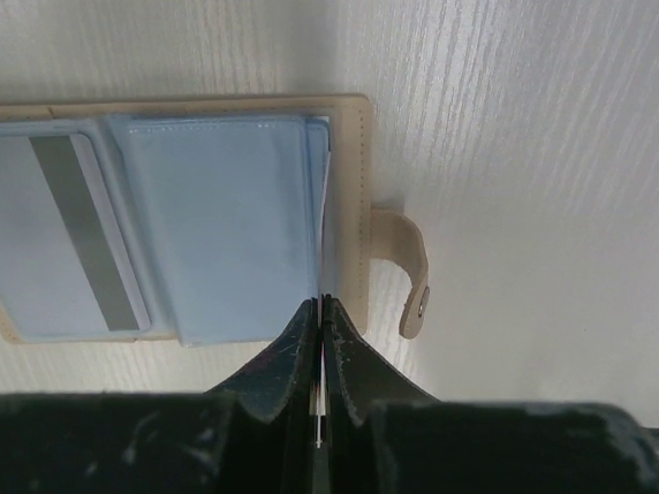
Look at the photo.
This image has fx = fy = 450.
point column 174, row 267 depth from viewpoint:
172 millimetres.
true distance point column 70, row 272 to point column 174, row 267:
41 millimetres.
further back: point column 440, row 288 or point column 421, row 35:
Point column 440, row 288.
point column 70, row 272 range from camera:
174 millimetres.
line length point column 599, row 384 to point column 421, row 35:
185 millimetres.
